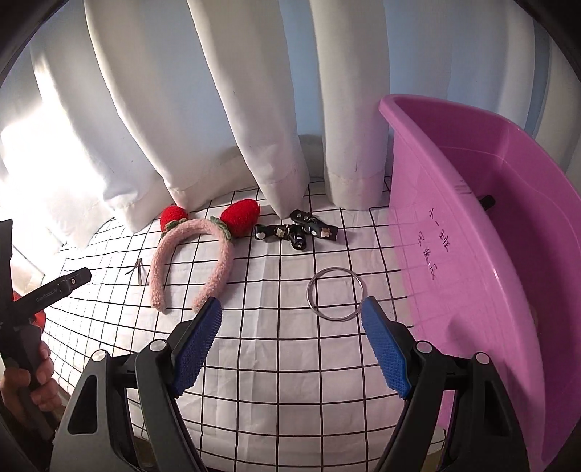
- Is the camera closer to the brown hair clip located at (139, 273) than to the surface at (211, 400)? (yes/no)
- No.
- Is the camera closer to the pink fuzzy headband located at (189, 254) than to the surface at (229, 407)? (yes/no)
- No.
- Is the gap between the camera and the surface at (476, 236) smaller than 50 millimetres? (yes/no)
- No.
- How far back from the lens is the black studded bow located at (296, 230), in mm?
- About 302 millimetres.
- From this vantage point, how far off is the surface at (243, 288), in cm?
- About 28.1 centimetres.
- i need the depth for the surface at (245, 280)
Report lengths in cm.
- About 28.7 centimetres.
